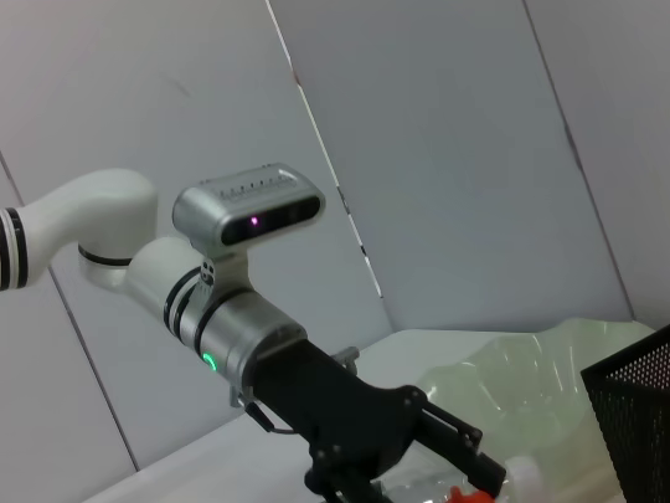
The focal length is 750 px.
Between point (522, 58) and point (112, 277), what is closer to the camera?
point (112, 277)

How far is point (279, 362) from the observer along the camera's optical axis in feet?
1.510

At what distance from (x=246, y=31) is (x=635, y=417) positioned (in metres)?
0.795

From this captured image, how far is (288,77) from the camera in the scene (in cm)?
104.0

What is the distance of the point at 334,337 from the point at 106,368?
0.308 meters

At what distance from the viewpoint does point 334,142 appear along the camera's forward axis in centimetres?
103.6

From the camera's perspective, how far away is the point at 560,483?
504 millimetres

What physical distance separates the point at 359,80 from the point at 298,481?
1.637 ft

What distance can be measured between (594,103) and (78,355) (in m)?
0.635

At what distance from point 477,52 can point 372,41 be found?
6.37 inches

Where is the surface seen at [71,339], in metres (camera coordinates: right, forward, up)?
(-0.313, 0.894, -0.105)

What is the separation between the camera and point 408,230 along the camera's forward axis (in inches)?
38.49

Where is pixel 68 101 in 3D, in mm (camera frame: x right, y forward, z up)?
(-321, 906, 181)

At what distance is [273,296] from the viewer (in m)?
1.009

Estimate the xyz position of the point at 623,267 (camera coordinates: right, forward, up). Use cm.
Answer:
(27.9, 73.5, -1.6)

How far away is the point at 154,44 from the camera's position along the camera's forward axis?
0.958 m

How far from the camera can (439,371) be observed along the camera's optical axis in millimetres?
655

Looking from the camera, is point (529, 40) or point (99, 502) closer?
point (529, 40)

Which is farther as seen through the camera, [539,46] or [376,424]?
[539,46]

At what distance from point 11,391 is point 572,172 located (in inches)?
25.90

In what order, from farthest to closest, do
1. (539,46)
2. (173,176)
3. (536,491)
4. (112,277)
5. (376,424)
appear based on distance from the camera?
(173,176), (539,46), (112,277), (536,491), (376,424)

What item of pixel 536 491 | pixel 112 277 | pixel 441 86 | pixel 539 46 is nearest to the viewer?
pixel 536 491

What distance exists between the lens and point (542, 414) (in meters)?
0.600
